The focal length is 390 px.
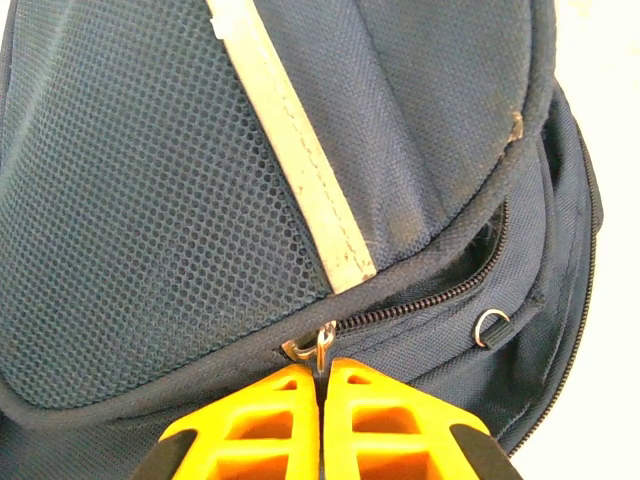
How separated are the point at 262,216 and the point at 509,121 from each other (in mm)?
56

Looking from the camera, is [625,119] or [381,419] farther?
[625,119]

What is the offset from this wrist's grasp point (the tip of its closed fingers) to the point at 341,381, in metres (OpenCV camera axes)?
(0.003, -0.006, -0.013)

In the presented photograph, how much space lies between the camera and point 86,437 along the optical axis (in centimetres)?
10.7

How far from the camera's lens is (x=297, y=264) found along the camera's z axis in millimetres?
84

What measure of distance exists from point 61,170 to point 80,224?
0.015 metres

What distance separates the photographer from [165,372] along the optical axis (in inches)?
3.51

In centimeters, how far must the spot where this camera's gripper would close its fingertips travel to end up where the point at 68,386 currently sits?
6.2

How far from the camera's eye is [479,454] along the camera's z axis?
0.184 ft

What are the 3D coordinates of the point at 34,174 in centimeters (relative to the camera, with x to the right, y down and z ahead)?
(-7.3, -1.7, 10.0)

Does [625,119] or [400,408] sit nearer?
[400,408]

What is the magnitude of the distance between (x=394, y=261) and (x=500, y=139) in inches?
1.33

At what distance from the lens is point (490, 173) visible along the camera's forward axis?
0.271ft

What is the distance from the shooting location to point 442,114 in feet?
0.279

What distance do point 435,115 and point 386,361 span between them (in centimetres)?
6.4

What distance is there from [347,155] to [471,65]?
1.31 inches

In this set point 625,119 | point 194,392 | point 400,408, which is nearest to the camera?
point 400,408

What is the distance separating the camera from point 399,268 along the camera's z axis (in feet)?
0.269

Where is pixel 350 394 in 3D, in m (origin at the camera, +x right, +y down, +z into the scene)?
(0.006, 0.029, 0.074)

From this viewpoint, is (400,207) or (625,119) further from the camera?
(625,119)

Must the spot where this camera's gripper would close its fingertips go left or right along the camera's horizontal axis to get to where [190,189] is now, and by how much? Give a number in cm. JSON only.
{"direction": "left", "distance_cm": 3.0}

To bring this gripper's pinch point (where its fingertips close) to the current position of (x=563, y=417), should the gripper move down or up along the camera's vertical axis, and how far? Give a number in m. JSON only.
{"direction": "down", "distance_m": 0.055}

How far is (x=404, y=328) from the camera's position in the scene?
0.104m

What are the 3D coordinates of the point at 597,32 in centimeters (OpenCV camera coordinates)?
(26.3, -19.4, 36.3)

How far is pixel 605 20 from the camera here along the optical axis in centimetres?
37.4

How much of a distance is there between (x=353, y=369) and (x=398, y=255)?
26 mm

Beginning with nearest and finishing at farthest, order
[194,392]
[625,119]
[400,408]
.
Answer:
[400,408], [194,392], [625,119]
